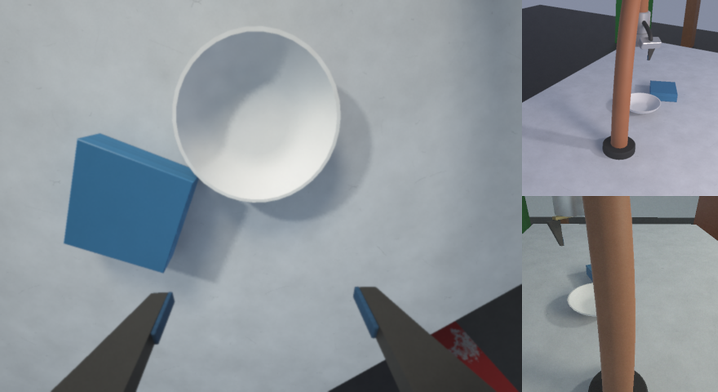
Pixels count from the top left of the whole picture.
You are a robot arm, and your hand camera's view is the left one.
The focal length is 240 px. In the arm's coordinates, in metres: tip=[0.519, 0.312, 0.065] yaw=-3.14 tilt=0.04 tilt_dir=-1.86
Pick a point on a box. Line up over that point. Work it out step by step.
Box: at (127, 201)
Where the gripper would land: (258, 180)
Error right in the picture ≈ -0.117 m
Error up in the picture ≈ -0.010 m
Picture right, in the arm's axes = (cos(yaw), sin(yaw)) = (cos(-3.14), sin(-3.14)) = (-1.000, -0.002)
Picture up, in the arm's axes = (-sin(yaw), cos(yaw)) = (0.002, -1.000)
Move = error right · picture right + error up · picture up = -0.117 · (-1.000, -0.002) + (-0.010) · (0.002, -1.000) = (0.117, 0.010) m
Target = tip + move = (0.519, 0.312) + (0.117, 0.010) = (0.636, 0.322) m
Length of the move = √(0.117² + 0.010²) = 0.117 m
Lined up before the move (within 0.02 m)? 0.117 ≥ 0.02, so no
